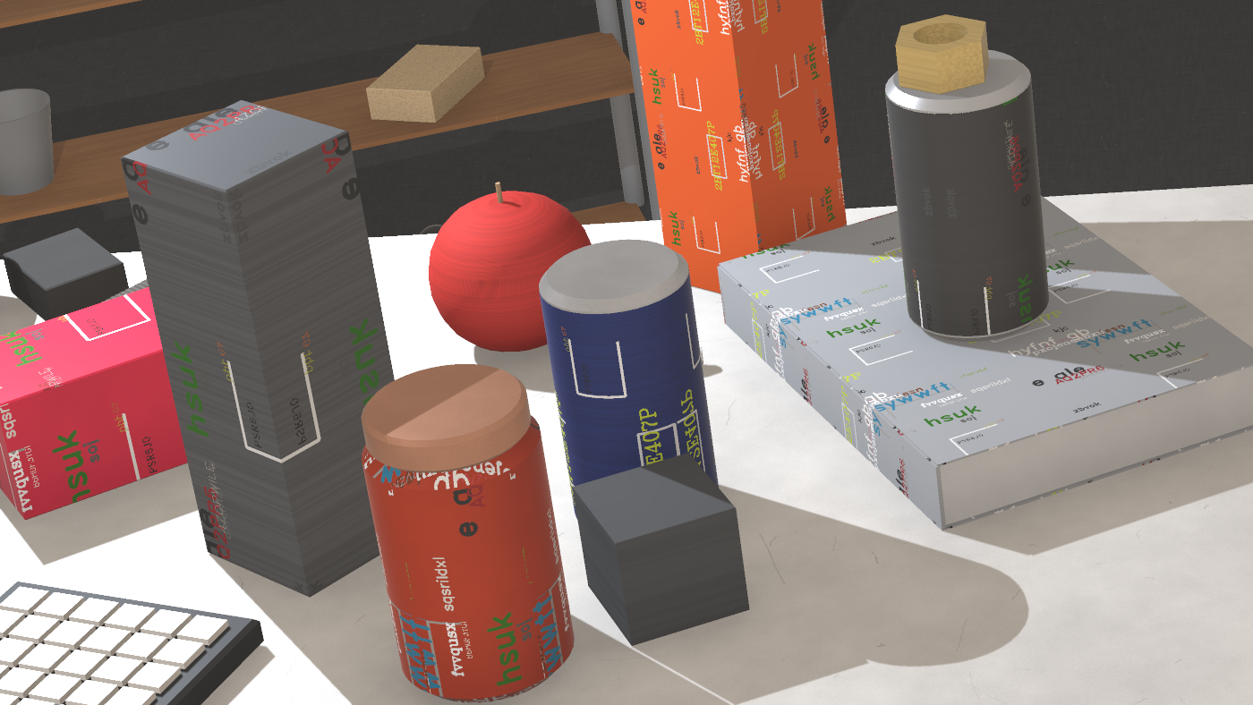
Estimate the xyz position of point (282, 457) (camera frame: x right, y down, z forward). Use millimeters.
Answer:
(-149, 46, 1418)

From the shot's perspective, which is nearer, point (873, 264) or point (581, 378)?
point (581, 378)

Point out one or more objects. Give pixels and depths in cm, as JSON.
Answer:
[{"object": "can", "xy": [626, 359], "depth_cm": 140.8}]

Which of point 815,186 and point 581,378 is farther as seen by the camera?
point 815,186

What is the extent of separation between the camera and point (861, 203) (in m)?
3.221

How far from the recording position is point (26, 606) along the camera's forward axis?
56.82 inches

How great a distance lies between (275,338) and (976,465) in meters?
0.309

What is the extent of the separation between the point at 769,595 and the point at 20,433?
374 mm

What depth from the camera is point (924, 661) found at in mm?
1341

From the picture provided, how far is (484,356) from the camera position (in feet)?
5.374

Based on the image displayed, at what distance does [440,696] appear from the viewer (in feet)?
4.445

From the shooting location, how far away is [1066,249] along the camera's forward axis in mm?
1584

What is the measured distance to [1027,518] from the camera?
143.0 centimetres

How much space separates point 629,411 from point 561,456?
12.2 cm

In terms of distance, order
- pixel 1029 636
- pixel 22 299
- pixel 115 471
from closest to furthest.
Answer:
1. pixel 1029 636
2. pixel 115 471
3. pixel 22 299

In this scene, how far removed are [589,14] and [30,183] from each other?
3.048 feet

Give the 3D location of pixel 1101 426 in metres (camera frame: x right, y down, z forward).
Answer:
(0.209, 0.033, 1.443)

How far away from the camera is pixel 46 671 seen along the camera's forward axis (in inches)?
54.93
